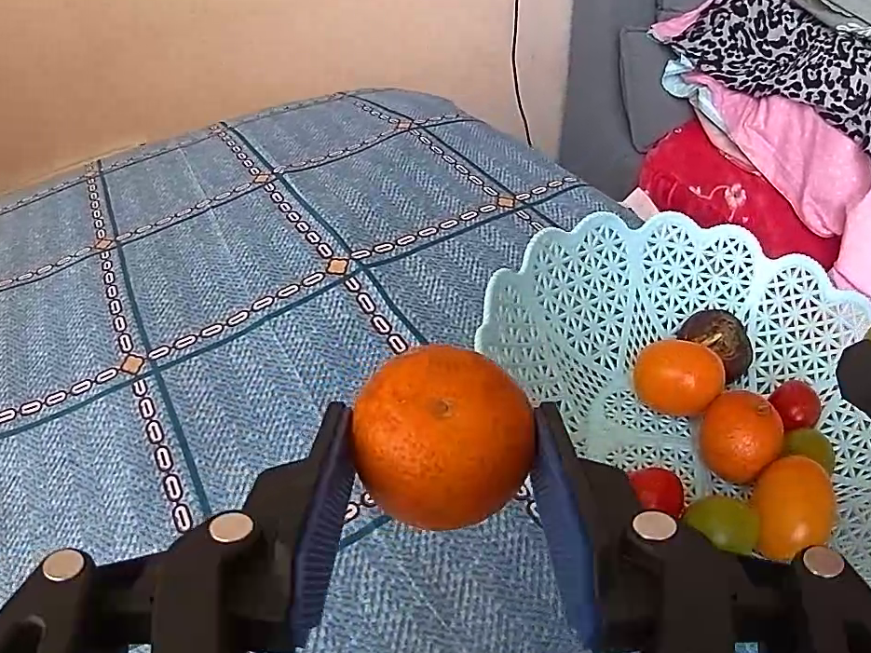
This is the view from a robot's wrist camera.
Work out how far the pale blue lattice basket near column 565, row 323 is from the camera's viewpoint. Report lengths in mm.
266 mm

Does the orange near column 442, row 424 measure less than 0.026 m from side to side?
Nope

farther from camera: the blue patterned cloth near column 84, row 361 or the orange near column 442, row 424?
The blue patterned cloth

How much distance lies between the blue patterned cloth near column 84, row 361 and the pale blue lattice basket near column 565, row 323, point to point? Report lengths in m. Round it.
0.26 m

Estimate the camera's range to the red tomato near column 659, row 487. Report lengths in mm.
190 mm

